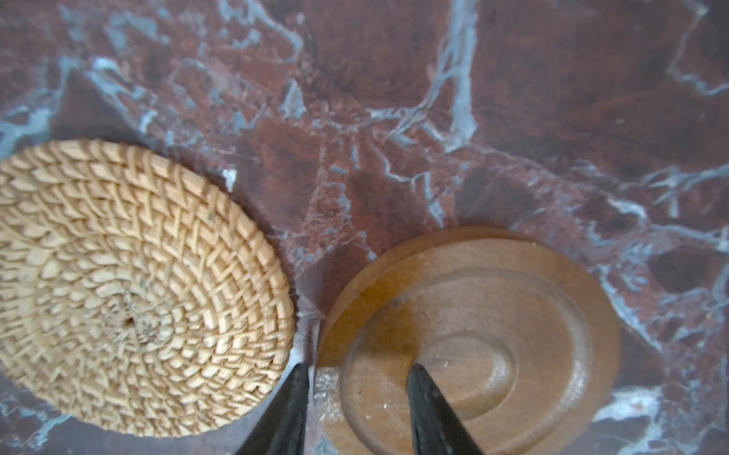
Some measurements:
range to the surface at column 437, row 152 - 79 mm
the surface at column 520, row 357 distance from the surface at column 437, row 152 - 77 mm
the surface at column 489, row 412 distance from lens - 102 mm
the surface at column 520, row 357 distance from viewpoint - 94 mm
